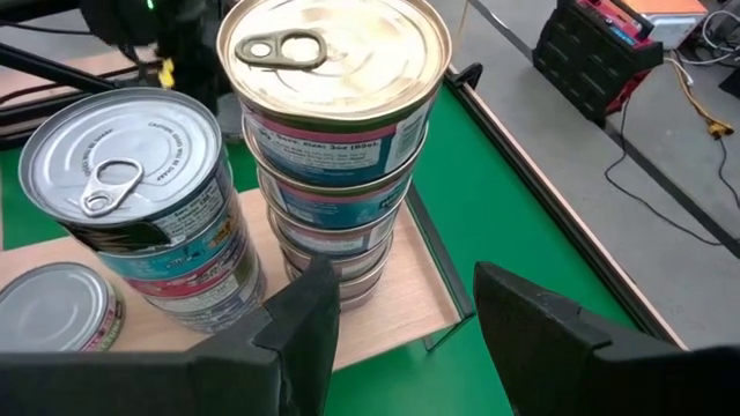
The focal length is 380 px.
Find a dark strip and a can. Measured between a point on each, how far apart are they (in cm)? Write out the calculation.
Dark strip: at (599, 264), depth: about 53.5 cm
Can: at (335, 64), depth: about 13.9 cm
Difference across the image: about 36.0 cm
Depth difference = 53.5 - 13.9 = 39.6 cm
Total distance = sqrt(difference across the image^2 + depth difference^2) = sqrt(36.0^2 + 39.6^2) = 53.5 cm
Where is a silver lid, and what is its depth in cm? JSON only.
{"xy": [119, 155], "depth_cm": 17.8}
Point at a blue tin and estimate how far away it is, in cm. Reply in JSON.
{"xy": [165, 265], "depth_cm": 19.6}
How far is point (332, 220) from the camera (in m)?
0.18
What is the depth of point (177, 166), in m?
0.18
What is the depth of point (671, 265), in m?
1.59
